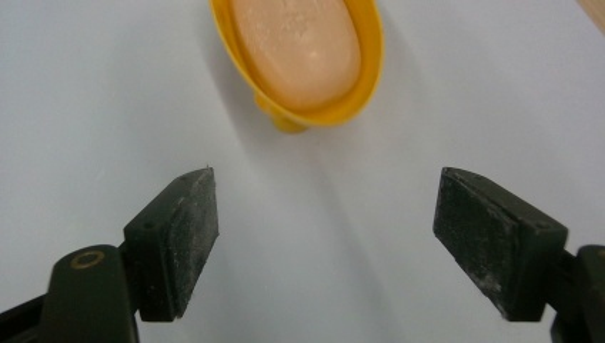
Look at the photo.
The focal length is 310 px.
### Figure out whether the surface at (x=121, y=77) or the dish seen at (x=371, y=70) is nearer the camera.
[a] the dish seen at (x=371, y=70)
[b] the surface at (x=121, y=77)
a

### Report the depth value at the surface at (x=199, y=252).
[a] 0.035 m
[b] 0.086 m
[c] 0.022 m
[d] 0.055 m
b

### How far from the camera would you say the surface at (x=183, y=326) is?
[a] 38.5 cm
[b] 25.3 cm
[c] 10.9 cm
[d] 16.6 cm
d

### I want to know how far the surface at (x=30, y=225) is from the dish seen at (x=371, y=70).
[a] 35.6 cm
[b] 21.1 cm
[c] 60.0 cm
b

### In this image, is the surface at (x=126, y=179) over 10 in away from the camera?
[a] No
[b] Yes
a

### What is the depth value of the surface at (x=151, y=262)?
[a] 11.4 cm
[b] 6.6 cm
b

